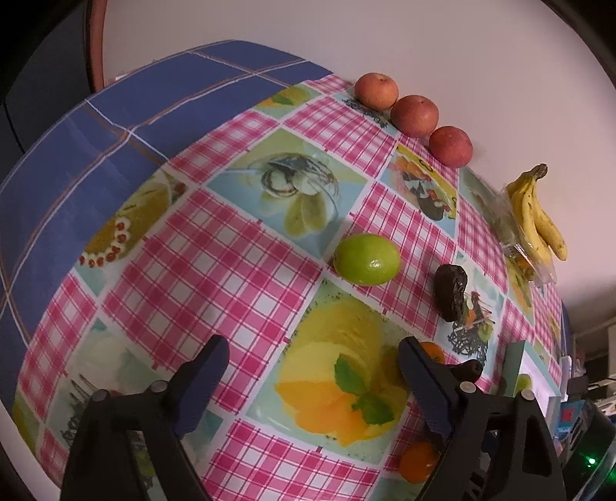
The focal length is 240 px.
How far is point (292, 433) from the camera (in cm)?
12.8
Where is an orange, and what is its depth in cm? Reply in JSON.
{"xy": [418, 461], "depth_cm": 11.9}
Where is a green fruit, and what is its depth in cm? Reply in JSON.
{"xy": [364, 259], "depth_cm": 15.6}
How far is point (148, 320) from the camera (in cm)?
12.5
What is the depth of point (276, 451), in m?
0.121
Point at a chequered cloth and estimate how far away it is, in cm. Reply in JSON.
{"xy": [343, 131], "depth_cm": 24.7}
